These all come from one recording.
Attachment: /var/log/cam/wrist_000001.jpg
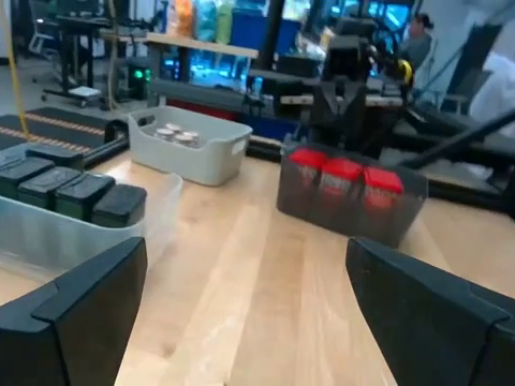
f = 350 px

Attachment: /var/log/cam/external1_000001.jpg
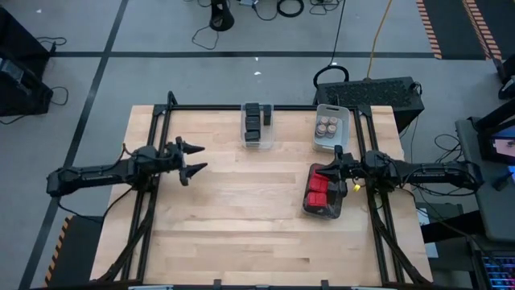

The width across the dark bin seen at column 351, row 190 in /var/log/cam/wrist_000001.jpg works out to eighteen centimetres.
